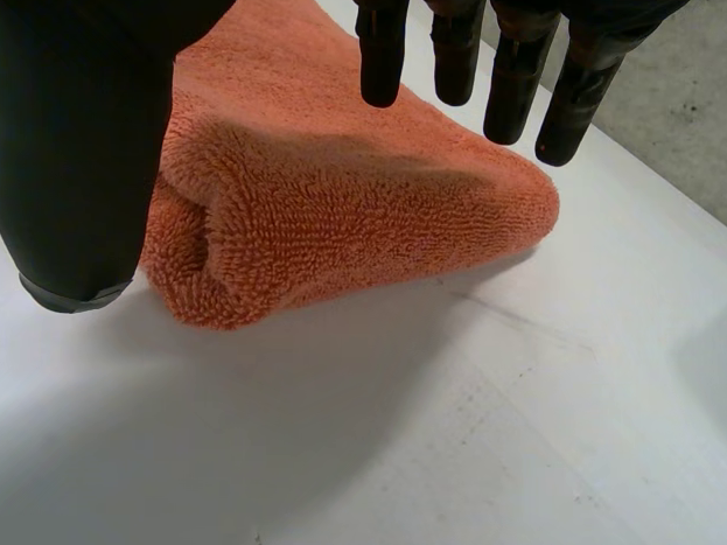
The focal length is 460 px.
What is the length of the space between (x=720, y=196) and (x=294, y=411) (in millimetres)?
628

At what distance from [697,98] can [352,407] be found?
61.2cm

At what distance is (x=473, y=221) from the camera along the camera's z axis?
182 millimetres

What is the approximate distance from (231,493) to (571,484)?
11.5 cm

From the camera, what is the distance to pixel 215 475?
0.111 meters

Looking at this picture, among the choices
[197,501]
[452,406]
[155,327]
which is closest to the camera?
[197,501]

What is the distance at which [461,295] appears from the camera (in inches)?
7.97

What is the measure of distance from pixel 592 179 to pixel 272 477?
0.403 meters

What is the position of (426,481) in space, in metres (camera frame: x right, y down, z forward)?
(0.018, 0.061, 0.134)

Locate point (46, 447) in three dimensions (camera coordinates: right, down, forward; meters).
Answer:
(-0.070, 0.039, 0.101)

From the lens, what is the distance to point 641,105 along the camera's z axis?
0.571 meters

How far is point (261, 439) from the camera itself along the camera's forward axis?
0.400 feet

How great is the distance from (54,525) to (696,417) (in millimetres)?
256

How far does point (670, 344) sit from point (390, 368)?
7.64 inches

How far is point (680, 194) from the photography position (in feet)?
1.821

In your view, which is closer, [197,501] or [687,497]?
[197,501]

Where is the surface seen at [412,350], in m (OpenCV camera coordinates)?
(0.018, 0.028, 0.166)

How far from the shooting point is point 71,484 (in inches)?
3.88

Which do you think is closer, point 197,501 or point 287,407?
point 197,501

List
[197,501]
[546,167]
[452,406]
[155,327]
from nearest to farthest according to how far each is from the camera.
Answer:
1. [197,501]
2. [155,327]
3. [452,406]
4. [546,167]

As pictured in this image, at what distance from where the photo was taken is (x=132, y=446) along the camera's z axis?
0.354 ft

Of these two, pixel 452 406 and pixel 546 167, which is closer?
pixel 452 406

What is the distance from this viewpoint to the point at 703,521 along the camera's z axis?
0.173 m
